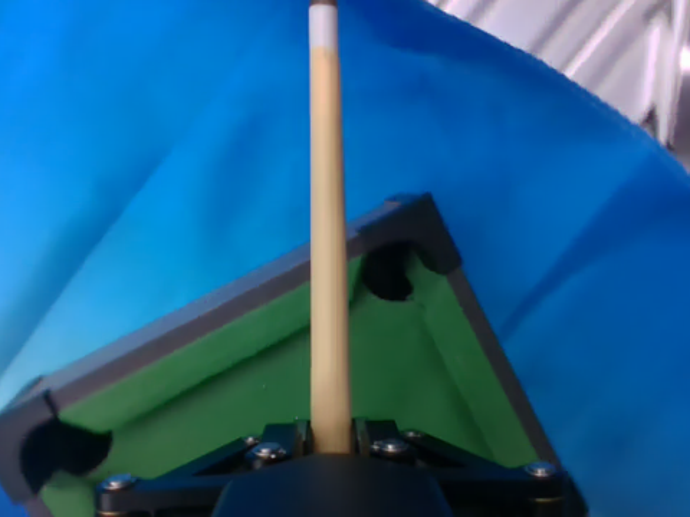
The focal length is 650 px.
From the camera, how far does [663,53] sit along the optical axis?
0.375m

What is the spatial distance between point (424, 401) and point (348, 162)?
0.137 metres

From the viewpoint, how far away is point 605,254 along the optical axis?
39.0 cm

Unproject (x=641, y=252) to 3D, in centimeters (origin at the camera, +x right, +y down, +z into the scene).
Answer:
(17.8, -0.4, 39.3)

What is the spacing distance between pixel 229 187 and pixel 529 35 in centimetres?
19.2

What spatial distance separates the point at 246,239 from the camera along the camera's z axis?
0.364 m

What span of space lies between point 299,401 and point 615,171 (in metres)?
0.226

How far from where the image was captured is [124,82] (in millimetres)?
348

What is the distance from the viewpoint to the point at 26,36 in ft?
1.115

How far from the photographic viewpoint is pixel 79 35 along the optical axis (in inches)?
13.50

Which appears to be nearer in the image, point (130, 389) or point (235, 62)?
point (130, 389)

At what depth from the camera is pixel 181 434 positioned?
31.7 centimetres

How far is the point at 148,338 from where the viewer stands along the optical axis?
1.005 ft

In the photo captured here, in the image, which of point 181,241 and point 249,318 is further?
point 181,241

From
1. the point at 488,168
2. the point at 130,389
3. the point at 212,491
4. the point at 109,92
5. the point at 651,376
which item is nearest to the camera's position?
the point at 212,491

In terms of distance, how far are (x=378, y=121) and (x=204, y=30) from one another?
106mm

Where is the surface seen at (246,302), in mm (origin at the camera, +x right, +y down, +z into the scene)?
(-45, 20, 298)

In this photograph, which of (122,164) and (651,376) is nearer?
(122,164)

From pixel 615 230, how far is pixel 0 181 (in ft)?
1.141

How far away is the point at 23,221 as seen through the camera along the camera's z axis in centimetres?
35.0

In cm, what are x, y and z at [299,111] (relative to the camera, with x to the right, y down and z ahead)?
(-2.5, -8.2, 36.0)

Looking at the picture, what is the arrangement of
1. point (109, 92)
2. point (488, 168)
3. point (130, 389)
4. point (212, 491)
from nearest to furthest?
point (212, 491)
point (130, 389)
point (109, 92)
point (488, 168)

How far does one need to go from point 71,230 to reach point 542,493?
0.303 meters
